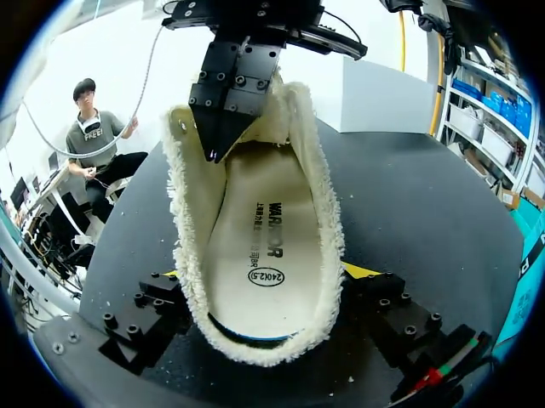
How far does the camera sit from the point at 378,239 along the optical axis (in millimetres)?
129

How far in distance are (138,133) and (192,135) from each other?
173.5 cm

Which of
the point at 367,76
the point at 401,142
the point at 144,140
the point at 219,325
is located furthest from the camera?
the point at 144,140

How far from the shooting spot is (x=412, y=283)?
0.309 ft

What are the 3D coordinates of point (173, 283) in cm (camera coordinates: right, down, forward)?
(-4.6, 3.7, 6.7)

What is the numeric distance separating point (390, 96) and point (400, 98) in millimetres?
34

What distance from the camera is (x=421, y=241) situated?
4.66 inches

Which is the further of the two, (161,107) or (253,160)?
(161,107)

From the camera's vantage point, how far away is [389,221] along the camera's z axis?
0.141m

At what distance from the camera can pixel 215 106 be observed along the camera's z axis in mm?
89

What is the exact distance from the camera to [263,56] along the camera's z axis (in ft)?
0.252

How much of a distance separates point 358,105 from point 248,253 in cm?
30.7

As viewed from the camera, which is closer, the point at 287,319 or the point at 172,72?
the point at 287,319

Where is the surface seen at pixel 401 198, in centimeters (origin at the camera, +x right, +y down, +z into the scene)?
(13.9, -0.4, 16.1)

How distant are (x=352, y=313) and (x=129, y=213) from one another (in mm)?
246

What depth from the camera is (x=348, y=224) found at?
0.470ft

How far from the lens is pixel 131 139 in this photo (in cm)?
121.6

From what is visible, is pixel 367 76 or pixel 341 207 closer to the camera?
pixel 341 207

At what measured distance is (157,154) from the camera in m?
0.300

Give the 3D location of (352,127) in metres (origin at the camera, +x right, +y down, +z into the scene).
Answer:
(0.145, -0.138, 0.290)

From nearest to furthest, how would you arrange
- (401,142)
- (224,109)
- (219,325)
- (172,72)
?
(219,325), (224,109), (401,142), (172,72)

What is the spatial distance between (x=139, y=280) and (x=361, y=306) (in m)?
0.160

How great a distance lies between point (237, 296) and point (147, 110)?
1706mm
